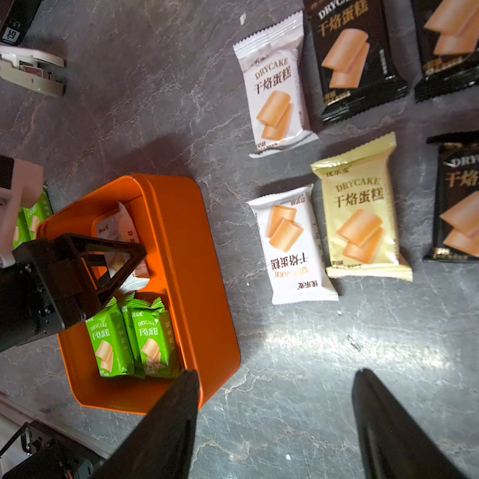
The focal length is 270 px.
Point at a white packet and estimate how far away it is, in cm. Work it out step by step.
Pixel: (299, 280)
Edge pixels: (264, 256), (319, 243)
Apparent size = √((319 − 264)² + (256 − 243)²) = 57 px
Real size ≈ 4.5 cm
Depth = focal length × real size / apparent size = 270 × 4.5 / 57 = 21.3 cm
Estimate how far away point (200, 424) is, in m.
0.291
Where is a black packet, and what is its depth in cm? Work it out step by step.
Pixel: (334, 15)
Edge pixels: (317, 62), (390, 51)
Apparent size = √((390 − 317)² + (62 − 51)²) = 74 px
Real size ≈ 4.4 cm
Depth = focal length × real size / apparent size = 270 × 4.4 / 74 = 16.1 cm
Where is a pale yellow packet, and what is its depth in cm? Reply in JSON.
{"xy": [361, 218], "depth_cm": 17.7}
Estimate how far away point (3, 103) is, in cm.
41.2
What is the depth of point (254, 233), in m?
0.233
